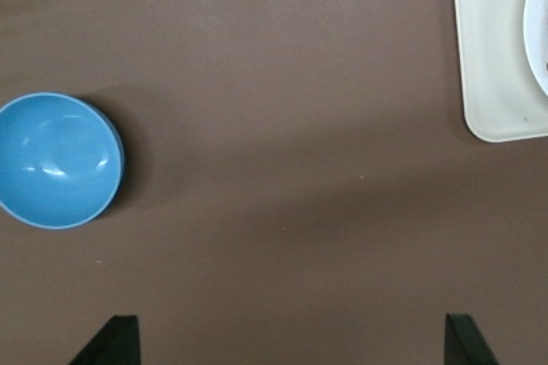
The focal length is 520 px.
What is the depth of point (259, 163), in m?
0.55
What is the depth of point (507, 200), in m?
0.56
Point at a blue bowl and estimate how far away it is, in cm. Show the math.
Location: (51, 153)
Edges: (52, 93), (52, 228)
Apparent span = 228 - 93 = 135 px
Real span ≈ 13.4 cm
Depth = focal length * real span / apparent span = 520 * 13.4 / 135 = 51.6 cm
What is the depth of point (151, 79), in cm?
53.4
